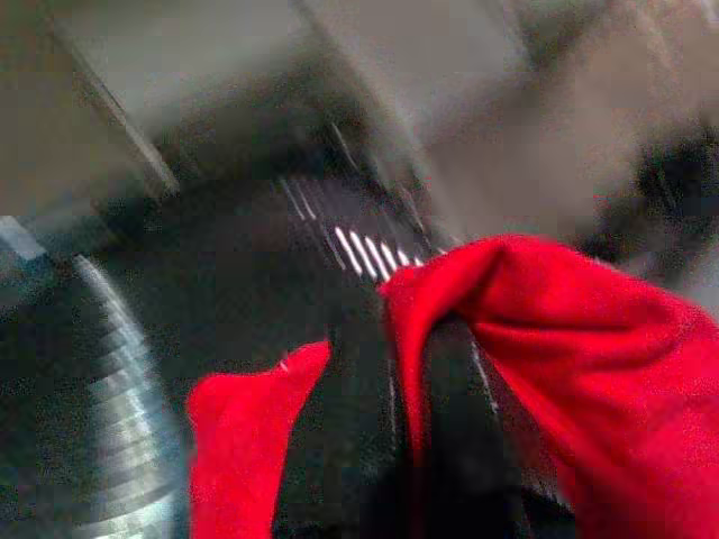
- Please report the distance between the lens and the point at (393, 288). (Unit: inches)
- Approx. 3.6 inches.
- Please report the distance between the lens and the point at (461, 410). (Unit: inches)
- Approx. 2.4 inches.
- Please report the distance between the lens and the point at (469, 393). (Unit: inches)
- Approx. 2.5 inches.
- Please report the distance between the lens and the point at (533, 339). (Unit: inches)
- Approx. 3.2 inches.
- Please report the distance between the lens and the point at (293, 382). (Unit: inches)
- Approx. 4.4 inches.
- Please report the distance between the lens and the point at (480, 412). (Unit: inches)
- Approx. 2.4 inches.
